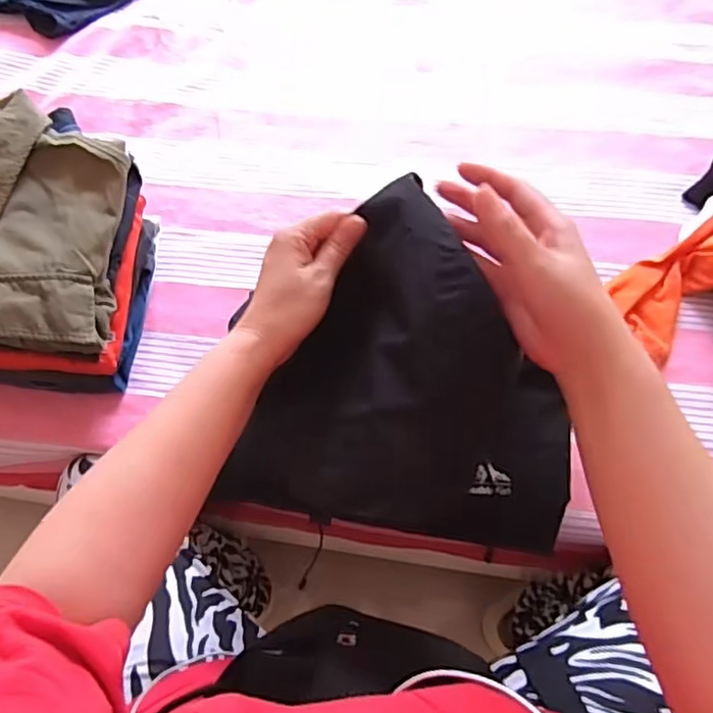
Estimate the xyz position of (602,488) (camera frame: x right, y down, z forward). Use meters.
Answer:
(0.147, 0.079, 0.410)

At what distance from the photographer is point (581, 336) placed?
0.40 meters

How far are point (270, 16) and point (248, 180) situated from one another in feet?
1.17

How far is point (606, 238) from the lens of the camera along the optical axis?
896 mm

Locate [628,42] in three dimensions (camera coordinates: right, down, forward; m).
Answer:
(0.435, -0.513, 1.060)

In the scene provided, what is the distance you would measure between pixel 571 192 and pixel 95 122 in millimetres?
723

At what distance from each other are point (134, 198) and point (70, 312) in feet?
0.60

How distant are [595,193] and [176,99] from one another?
646 millimetres

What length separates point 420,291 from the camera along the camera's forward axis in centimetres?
41.9

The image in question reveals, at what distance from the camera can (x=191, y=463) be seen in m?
0.40

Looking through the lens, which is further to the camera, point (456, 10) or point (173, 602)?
point (456, 10)

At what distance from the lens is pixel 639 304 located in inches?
32.44

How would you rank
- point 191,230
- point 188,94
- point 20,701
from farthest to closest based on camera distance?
point 188,94, point 191,230, point 20,701

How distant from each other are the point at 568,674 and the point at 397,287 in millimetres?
419

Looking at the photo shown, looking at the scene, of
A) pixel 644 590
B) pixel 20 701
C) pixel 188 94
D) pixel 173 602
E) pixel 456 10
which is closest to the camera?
pixel 20 701

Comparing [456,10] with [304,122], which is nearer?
[304,122]

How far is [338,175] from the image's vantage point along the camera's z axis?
93.2 cm

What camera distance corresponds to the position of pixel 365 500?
0.42 m

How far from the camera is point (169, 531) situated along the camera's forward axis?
390mm

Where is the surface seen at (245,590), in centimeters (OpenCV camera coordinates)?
(-18.8, 38.0, 102.8)

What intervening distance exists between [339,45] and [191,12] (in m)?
0.27

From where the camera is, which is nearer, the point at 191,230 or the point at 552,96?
the point at 191,230

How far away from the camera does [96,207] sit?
65.4 cm
